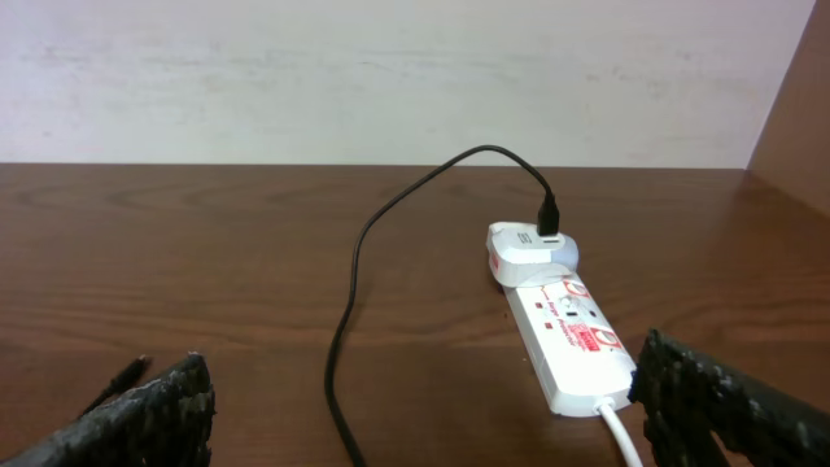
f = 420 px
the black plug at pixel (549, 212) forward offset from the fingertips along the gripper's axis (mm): 243
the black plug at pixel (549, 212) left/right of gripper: right
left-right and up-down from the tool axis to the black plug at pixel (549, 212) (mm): right by 109 and down by 55
